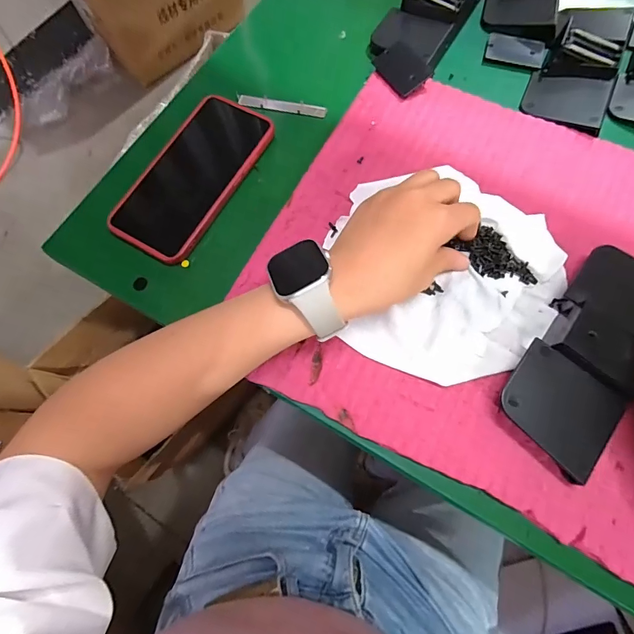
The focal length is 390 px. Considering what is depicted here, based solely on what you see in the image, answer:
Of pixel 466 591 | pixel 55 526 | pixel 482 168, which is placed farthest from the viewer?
pixel 466 591

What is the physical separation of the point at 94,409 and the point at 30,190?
1.42 metres

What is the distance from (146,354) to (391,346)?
0.588ft

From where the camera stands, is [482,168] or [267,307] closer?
[267,307]

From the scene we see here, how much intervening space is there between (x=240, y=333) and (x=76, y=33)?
1.74 meters

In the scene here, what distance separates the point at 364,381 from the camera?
298 millimetres

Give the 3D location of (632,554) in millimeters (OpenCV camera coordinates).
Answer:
(201, 150, 262)

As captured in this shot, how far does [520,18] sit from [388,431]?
43.8 centimetres

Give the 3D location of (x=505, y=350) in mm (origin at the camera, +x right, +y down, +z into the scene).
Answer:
(140, 24, 294)

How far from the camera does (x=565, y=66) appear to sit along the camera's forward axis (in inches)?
14.31

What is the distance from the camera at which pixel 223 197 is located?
0.34 meters

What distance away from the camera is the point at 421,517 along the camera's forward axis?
50.9 cm

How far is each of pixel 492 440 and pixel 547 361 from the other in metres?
0.07

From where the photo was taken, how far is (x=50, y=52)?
4.377 ft

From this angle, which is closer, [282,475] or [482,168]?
[482,168]

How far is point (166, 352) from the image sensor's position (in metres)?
0.28

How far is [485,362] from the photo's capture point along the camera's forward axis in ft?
0.96

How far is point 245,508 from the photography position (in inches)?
19.27

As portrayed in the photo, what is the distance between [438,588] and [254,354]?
0.36 m

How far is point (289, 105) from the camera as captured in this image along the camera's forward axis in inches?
14.61

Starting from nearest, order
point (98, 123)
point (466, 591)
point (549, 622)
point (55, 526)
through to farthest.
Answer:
point (55, 526)
point (466, 591)
point (549, 622)
point (98, 123)

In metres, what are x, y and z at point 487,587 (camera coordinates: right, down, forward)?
(0.196, 0.308, 0.476)

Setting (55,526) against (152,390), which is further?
(152,390)
